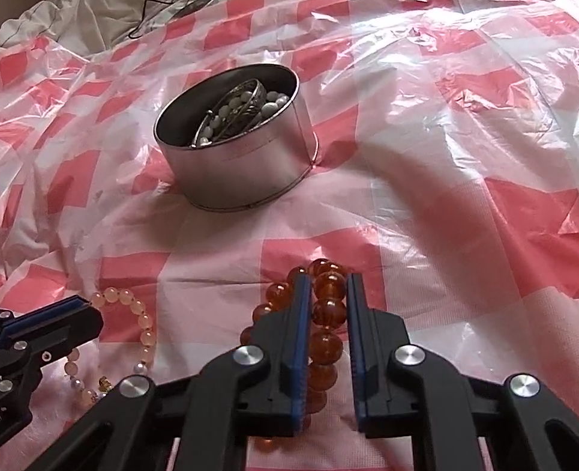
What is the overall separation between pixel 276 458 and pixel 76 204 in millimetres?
245

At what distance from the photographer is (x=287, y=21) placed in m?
0.349

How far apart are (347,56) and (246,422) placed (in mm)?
288

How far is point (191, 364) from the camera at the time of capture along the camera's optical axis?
0.159m

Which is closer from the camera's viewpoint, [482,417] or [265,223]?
[482,417]

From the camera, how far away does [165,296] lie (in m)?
0.180

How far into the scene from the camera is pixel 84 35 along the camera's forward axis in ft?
1.927

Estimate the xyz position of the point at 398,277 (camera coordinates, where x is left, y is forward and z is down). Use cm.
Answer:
(-4.6, 15.1, 1.8)

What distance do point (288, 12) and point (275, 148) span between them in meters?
0.252

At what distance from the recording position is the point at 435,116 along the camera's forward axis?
0.177 meters

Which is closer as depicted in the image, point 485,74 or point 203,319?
point 203,319

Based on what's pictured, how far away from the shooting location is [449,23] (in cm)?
27.8

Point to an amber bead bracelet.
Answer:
(327, 315)

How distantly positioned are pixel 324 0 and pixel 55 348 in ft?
1.326

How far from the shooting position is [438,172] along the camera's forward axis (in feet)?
0.511

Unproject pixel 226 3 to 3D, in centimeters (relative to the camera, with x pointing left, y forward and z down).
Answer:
(9.9, 44.6, -32.4)

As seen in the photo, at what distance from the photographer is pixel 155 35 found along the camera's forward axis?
50.1cm

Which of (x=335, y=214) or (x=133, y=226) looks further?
(x=133, y=226)
